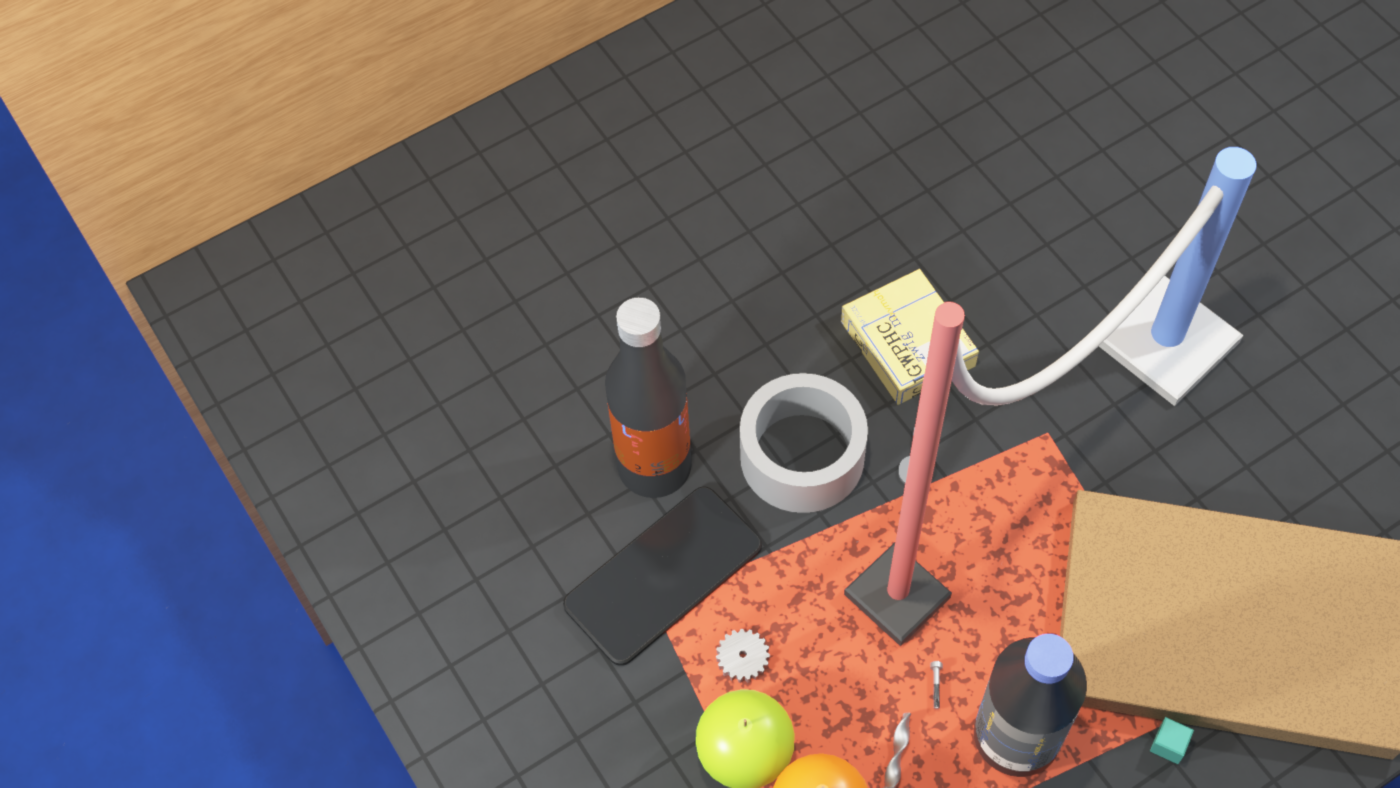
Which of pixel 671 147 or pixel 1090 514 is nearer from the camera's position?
pixel 1090 514

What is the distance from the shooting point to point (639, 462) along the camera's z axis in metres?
1.367

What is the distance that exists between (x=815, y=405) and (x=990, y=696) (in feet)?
1.006

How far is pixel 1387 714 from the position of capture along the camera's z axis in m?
1.294

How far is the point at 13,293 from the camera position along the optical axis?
2.565 meters

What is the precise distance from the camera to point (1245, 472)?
1417 mm

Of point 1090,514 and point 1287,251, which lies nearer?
point 1090,514

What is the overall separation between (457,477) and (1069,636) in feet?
1.634

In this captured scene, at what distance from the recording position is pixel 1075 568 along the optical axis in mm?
1356

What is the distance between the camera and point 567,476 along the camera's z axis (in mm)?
1431

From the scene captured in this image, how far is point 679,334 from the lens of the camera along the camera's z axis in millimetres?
1493

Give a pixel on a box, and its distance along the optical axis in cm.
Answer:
(1236,623), 133.1 cm

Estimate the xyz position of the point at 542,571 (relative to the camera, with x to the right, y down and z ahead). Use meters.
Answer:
(-0.124, 0.139, 1.392)

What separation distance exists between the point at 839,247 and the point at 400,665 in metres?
0.514

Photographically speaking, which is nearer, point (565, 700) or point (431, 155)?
point (565, 700)

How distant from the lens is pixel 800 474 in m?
1.373

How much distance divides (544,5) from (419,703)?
0.625m

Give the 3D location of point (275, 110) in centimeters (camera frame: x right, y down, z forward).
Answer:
(-35.4, -23.6, 147.7)
